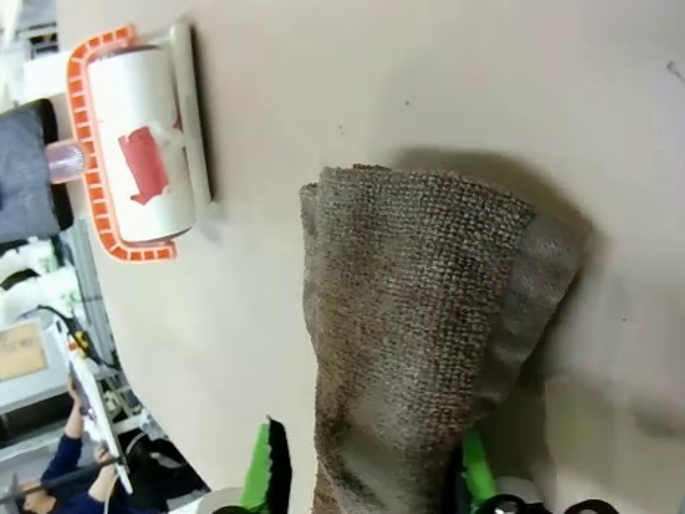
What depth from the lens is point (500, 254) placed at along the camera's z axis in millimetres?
124

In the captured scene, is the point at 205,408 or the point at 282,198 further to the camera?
the point at 205,408

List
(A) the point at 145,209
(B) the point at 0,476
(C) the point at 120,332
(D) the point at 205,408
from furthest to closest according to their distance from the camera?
(B) the point at 0,476 > (C) the point at 120,332 > (D) the point at 205,408 > (A) the point at 145,209

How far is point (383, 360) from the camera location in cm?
13.1

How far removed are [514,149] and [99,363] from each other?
2212mm

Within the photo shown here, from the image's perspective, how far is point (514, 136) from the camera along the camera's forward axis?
0.14m

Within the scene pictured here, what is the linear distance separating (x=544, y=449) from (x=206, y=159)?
239 mm

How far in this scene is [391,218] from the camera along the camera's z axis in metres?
0.13

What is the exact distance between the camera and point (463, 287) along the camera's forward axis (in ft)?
0.41

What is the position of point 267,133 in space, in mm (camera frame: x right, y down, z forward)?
(-35, -57, 243)

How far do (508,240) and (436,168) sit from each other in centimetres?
4.9

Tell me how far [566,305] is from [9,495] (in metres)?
2.67

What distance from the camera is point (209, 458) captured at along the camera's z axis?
491 mm

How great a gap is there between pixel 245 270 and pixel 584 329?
8.03 inches

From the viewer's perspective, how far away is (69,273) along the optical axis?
6.208 feet

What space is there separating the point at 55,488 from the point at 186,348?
7.362ft

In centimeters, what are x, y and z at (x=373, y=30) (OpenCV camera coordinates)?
(1.0, -7.7, 17.2)

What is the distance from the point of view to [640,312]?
120 mm

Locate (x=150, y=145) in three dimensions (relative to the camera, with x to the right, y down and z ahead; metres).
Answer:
(-0.099, -0.059, 0.264)

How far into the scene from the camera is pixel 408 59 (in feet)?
0.54

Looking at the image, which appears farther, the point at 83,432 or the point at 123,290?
the point at 83,432

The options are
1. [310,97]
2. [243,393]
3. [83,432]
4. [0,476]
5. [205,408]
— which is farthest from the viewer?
[0,476]

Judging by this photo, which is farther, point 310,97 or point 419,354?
point 310,97
